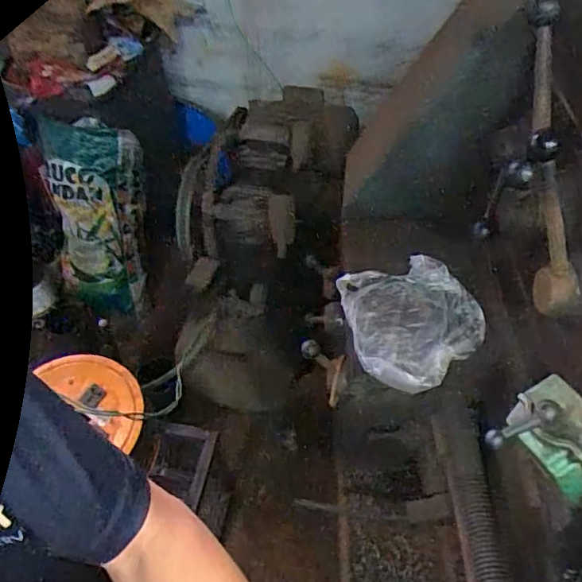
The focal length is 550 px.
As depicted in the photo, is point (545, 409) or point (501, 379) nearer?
point (545, 409)

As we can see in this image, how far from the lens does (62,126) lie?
1.520 m

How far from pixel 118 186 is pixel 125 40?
0.427 m

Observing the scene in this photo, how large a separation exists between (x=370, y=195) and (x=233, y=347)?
0.510 m

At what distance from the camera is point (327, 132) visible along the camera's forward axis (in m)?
1.385

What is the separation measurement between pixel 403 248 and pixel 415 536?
0.538 meters

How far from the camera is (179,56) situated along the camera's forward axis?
1845 millimetres

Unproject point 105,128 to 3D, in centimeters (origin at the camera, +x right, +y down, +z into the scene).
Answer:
(-50.8, -44.5, 151.7)

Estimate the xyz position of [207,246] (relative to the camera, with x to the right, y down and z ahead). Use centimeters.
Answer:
(-18.3, -9.6, 120.6)

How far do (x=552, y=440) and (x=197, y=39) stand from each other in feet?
5.455

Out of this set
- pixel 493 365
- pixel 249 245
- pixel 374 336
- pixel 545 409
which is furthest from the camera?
pixel 249 245

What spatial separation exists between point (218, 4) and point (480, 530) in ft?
5.070

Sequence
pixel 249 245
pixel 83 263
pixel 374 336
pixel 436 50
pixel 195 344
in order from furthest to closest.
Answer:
pixel 83 263, pixel 195 344, pixel 249 245, pixel 436 50, pixel 374 336

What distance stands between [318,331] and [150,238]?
764 millimetres

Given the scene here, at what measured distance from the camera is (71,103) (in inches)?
60.36

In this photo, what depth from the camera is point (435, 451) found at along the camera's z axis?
901 millimetres

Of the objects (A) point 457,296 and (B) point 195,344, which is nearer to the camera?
(A) point 457,296

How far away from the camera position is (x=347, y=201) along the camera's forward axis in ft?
3.328

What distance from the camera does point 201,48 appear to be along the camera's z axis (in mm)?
1794

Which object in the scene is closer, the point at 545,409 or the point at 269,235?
the point at 545,409

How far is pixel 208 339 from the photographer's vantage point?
4.315 ft

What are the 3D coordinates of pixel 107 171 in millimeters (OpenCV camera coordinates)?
(-507, -331, 1535)

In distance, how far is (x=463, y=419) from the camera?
830 millimetres
